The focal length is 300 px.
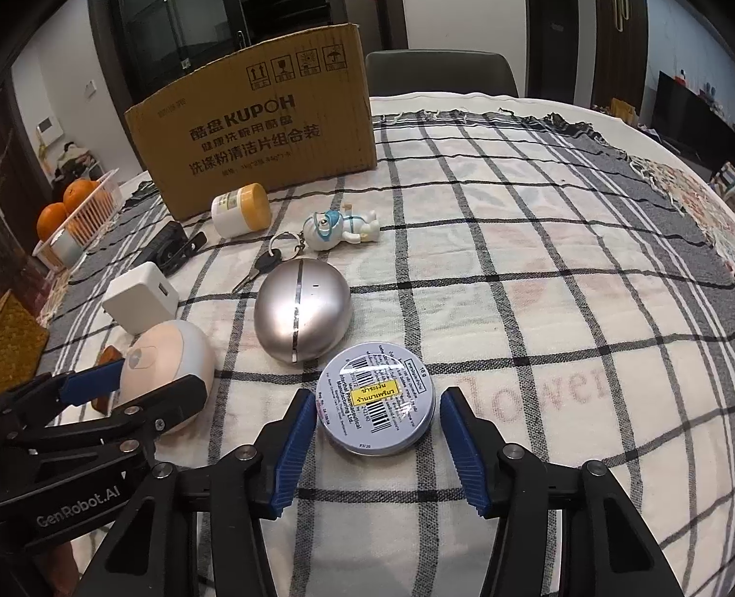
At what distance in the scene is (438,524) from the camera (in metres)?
0.09

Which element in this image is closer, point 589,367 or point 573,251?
point 589,367

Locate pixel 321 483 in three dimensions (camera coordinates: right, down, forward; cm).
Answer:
(-2.1, 7.9, 10.9)

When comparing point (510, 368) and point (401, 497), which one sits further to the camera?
point (510, 368)

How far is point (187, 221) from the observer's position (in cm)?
28.0

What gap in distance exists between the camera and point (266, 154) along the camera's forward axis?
0.795ft

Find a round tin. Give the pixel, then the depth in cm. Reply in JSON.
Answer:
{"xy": [377, 404], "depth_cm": 10.8}

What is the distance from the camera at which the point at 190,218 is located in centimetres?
28.1

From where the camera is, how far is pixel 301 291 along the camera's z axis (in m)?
0.14

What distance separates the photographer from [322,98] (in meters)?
0.21

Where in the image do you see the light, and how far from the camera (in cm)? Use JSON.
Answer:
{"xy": [169, 368], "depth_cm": 12.3}

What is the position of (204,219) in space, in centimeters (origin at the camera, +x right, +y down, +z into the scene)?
(-17.2, -8.6, 27.3)

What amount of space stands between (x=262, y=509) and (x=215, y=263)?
20.5 centimetres

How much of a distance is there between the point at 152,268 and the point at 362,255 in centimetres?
15.0

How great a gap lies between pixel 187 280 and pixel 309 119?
0.560 feet

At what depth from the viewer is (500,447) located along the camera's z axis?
0.245ft

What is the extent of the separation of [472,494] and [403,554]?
0.05m

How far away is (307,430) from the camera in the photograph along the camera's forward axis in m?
0.10
